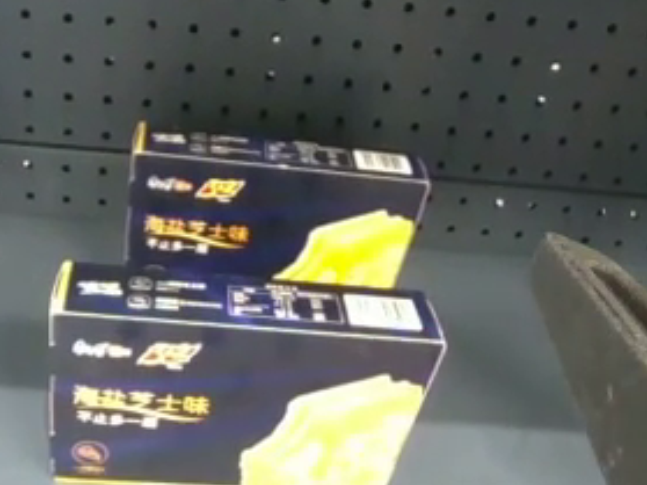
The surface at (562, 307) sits 13 centimetres from the camera.
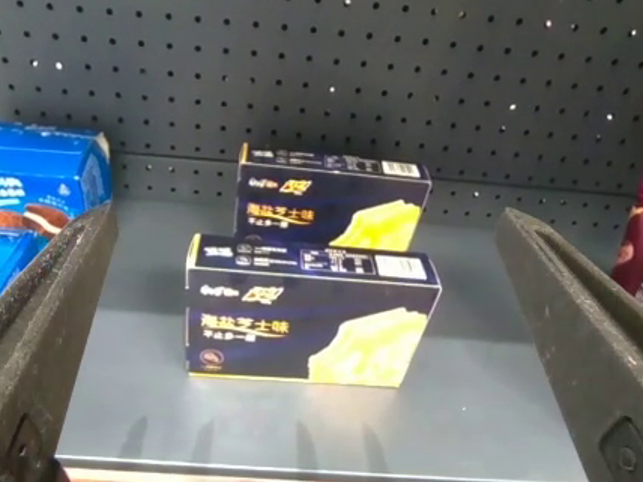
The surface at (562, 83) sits 52 centimetres from the camera.
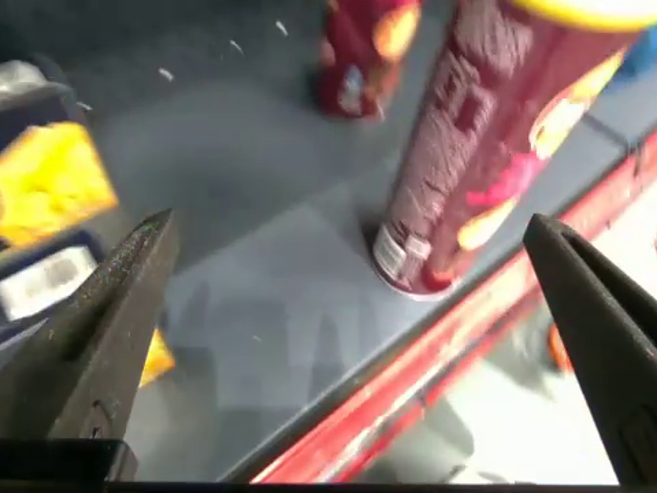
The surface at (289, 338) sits 27 centimetres from the camera.
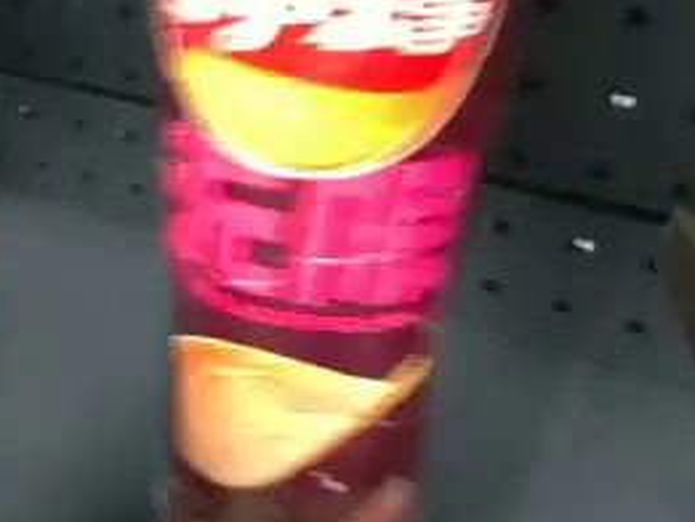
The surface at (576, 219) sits 29 centimetres from the camera.
